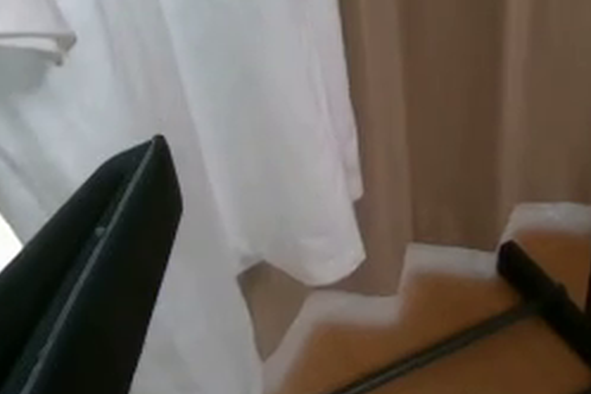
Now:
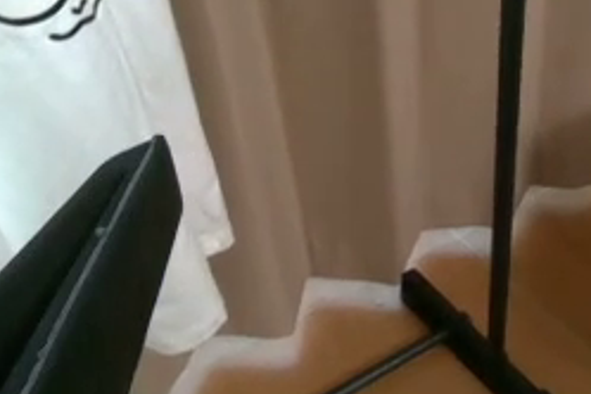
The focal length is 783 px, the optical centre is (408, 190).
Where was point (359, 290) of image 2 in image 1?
[460, 257]
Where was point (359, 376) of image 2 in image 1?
[458, 335]
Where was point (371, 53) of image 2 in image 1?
[496, 26]
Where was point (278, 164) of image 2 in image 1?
[398, 128]
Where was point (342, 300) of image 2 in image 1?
[442, 266]
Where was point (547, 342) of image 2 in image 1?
out of view
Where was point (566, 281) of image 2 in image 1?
out of view
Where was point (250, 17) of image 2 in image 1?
out of view
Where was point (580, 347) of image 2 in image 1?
out of view
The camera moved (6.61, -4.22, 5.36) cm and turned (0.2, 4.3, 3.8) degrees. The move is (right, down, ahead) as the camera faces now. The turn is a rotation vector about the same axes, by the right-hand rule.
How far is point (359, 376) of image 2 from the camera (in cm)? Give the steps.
In image 1: (458, 335)
Lens distortion: small
Without the rotation = (458, 335) rotated by (-0.2, -4.3, -3.8) degrees = (409, 336)
Shift in x = 409 - 359 = 50 px
Pixels from centre = 409 - 408 = 1 px
Depth = (focal length · move right - pixels from centre · move ahead) / shift = (783 · 6.61 - 1 · 5.36) / 50 = (5175.63 - 5.36) / 50 = 5170.27 / 50 = 103.4 cm
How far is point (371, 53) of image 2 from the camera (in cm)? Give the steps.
In image 1: (496, 26)
Lens distortion: small
Without the rotation = (496, 26) rotated by (-0.2, -4.3, -3.8) degrees = (426, 26)
Shift in x = 426 - 371 = 55 px
Pixels from centre = 426 - 408 = 18 px
Depth = (focal length · move right - pixels from centre · move ahead) / shift = (783 · 6.61 - 18 · 5.36) / 55 = (5175.63 - 96.48) / 55 = 5079.15 / 55 = 92.3 cm
